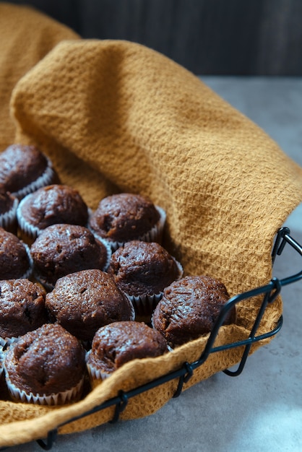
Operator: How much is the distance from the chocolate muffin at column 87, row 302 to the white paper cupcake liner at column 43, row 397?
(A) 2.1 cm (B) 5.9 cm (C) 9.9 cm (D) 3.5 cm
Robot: B
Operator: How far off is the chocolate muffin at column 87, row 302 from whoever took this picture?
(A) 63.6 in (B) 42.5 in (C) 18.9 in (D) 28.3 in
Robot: C
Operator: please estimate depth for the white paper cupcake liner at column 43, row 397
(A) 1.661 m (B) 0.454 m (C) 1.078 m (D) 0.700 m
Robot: B
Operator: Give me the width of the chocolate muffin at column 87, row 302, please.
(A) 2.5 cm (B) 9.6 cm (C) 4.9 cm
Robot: C
